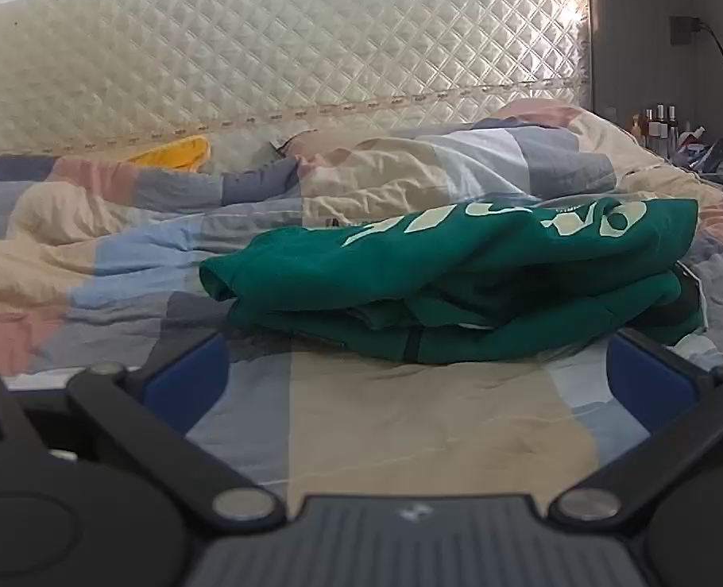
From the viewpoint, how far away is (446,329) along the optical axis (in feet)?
1.812

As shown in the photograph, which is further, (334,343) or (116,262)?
(116,262)

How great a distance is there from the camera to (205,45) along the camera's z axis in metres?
1.173

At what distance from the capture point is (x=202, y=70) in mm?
1191

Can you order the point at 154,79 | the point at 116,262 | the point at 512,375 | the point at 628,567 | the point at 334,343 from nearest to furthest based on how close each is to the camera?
the point at 628,567, the point at 512,375, the point at 334,343, the point at 116,262, the point at 154,79

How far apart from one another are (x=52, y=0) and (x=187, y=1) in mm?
331

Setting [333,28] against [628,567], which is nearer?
[628,567]

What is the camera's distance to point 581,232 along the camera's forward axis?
19.91 inches

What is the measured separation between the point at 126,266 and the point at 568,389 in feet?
2.115

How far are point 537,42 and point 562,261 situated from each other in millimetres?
984

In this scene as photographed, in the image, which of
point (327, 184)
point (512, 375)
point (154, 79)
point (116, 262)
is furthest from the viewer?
point (154, 79)

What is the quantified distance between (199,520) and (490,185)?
0.906 meters

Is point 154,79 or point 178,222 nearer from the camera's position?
point 178,222

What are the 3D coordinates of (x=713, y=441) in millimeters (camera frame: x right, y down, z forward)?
(45, 21, 66)

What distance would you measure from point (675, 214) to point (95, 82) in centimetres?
118.3

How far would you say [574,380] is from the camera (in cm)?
49.1

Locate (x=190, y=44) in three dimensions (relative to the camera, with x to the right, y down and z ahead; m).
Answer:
(-0.386, -0.526, 1.168)

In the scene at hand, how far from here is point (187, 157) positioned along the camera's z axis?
118.5 cm

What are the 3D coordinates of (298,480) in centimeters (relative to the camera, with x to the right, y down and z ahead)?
(-4.8, 13.9, 42.2)

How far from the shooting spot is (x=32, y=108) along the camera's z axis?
3.797ft

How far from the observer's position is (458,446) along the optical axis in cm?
43.4

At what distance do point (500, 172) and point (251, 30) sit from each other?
0.654 m

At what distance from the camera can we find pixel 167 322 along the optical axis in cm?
68.2
